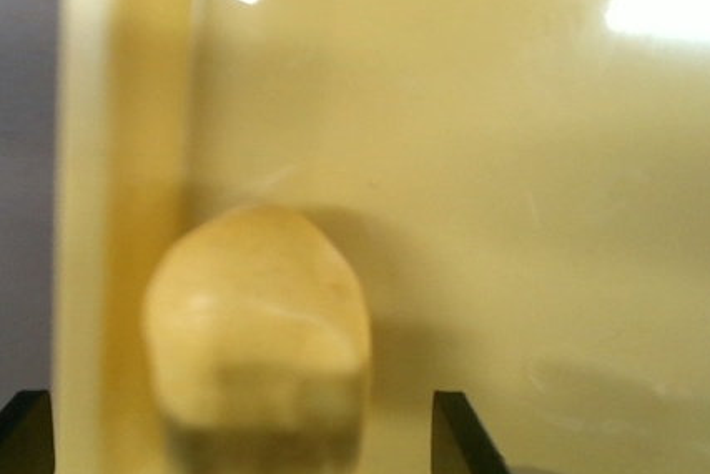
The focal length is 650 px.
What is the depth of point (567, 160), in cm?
17.6
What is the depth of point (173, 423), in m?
0.18
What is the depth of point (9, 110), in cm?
21.1
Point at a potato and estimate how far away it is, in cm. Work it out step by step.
Pixel: (260, 356)
Edge pixels: (157, 402), (372, 365)
Apparent span = √((372 − 157)² + (402 − 365)²) = 218 px
Real span ≈ 6.1 cm
Depth = focal length × real span / apparent span = 650 × 6.1 / 218 = 18.2 cm
